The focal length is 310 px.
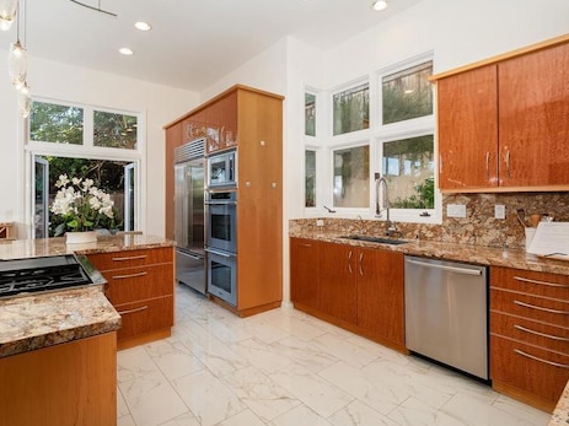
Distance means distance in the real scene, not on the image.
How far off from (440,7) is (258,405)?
3547 mm

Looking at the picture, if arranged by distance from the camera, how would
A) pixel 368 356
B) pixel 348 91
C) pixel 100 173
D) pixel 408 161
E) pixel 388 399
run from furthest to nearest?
1. pixel 100 173
2. pixel 348 91
3. pixel 408 161
4. pixel 368 356
5. pixel 388 399

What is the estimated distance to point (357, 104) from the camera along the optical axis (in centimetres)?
372

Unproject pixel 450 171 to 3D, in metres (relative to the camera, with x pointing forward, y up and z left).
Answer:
(2.50, 0.34, -1.32)

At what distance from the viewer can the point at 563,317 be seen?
1.79 meters

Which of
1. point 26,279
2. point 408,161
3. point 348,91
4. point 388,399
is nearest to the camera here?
point 26,279

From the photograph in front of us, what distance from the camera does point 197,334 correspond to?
2.98 m

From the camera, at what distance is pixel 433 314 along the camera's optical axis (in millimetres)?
2328

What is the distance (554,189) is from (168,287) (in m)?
2.98

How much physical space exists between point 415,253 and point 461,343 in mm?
649

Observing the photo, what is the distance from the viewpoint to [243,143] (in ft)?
10.9

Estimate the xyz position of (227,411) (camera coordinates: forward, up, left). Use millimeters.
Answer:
(1928, -1179, 340)

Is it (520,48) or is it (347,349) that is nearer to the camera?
(520,48)

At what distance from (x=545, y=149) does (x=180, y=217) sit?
405 cm

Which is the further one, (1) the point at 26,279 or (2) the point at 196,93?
(2) the point at 196,93

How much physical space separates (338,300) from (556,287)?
1638 millimetres

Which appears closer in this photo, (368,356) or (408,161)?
(368,356)

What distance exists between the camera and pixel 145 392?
2.12 meters

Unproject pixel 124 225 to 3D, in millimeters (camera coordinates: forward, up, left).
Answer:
(5037, -187, 2589)

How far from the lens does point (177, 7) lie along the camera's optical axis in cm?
299

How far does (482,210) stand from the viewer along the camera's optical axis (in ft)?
8.46

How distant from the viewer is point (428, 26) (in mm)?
2896

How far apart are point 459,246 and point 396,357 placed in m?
1.02
